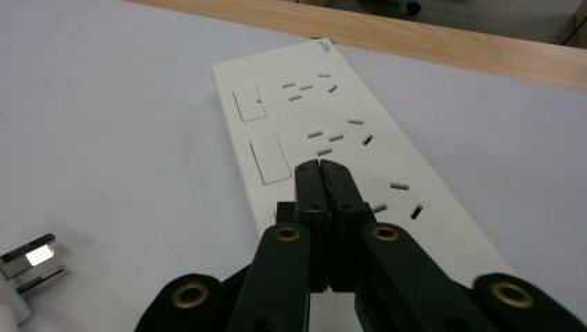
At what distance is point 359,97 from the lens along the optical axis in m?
0.171

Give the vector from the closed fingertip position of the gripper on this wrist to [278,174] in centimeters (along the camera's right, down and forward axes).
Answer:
(-1.5, -0.2, 2.9)

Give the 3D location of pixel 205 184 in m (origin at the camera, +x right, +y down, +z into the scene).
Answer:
(-0.050, 0.011, 0.171)

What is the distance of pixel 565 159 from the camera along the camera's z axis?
166 mm

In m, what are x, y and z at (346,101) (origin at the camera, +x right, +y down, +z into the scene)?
(0.030, -0.036, 0.170)

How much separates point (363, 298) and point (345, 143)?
0.303 feet

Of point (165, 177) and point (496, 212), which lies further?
point (165, 177)

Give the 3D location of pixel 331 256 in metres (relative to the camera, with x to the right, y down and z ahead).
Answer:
(0.010, 0.023, 0.077)

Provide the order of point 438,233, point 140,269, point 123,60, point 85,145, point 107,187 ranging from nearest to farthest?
point 438,233 → point 140,269 → point 107,187 → point 85,145 → point 123,60

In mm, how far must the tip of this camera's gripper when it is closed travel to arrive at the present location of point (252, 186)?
38

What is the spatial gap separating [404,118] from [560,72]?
6.30 inches

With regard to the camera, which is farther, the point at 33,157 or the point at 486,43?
the point at 486,43

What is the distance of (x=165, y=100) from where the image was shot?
22.0cm

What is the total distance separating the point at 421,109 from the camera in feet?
0.647

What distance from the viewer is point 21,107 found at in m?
0.224

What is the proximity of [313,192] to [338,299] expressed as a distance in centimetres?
3.4

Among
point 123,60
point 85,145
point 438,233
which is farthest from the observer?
point 123,60

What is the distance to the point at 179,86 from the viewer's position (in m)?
0.229

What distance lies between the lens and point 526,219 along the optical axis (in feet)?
0.481

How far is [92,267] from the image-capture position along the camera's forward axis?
14.5 cm

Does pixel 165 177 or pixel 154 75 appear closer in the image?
pixel 165 177

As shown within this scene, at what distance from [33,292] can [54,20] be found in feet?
0.982

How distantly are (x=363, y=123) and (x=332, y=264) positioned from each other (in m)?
0.098

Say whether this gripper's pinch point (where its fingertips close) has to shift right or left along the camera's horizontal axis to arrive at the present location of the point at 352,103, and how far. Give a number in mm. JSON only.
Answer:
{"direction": "right", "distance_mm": 24}

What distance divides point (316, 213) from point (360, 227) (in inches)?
0.44

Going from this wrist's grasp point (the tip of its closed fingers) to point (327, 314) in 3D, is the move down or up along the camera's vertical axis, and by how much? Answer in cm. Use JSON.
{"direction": "down", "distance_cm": 3.8}

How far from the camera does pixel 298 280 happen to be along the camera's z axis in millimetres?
55
